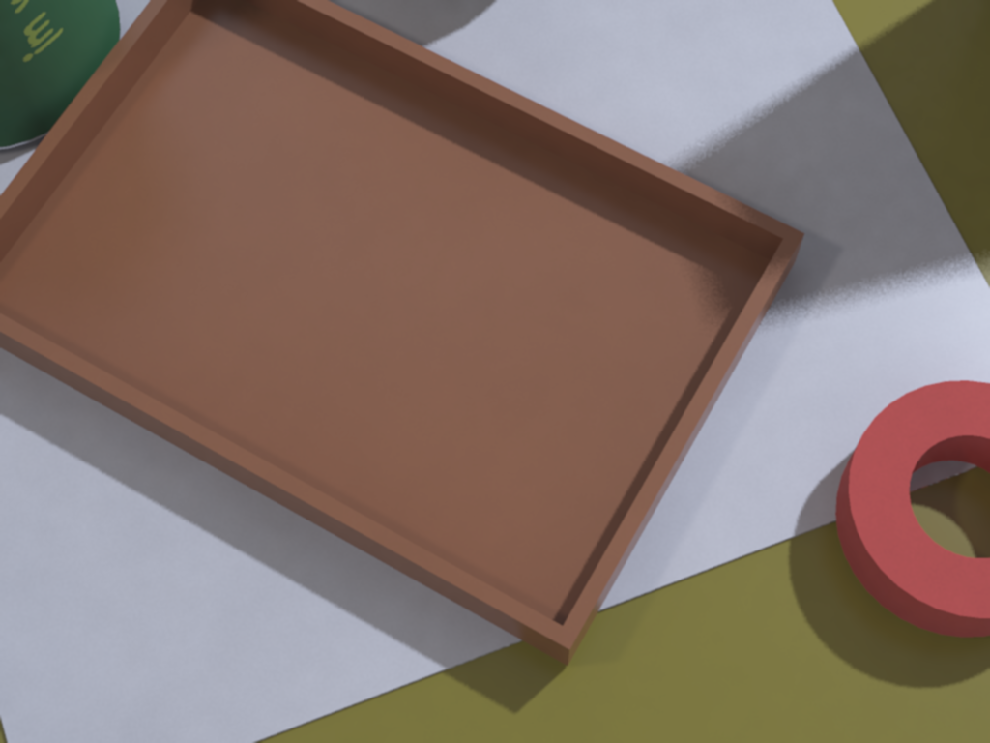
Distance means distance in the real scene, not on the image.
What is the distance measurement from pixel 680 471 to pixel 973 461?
7.6 cm

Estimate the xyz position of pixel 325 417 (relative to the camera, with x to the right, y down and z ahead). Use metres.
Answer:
(-0.045, 0.012, 0.451)

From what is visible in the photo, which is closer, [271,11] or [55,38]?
[55,38]

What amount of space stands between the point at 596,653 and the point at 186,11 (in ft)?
0.722

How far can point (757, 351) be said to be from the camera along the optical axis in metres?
0.460

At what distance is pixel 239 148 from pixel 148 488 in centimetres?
10.1

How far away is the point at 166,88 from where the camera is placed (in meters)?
0.490

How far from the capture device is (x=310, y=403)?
0.452 meters

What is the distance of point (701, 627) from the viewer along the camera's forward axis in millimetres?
432

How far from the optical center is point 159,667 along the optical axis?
429 mm

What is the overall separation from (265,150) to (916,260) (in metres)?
0.183

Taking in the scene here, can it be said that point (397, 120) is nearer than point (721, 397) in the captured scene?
No

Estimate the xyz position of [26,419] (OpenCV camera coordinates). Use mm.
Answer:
(-124, 13, 455)

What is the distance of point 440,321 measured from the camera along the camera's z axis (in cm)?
46.1

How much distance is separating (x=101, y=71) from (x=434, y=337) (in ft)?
0.394

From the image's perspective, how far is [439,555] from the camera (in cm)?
43.6

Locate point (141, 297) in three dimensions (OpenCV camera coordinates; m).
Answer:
(-0.096, -0.020, 0.465)

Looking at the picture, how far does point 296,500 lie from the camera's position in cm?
43.1

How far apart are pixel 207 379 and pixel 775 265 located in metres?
0.153

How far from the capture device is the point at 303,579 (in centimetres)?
43.7
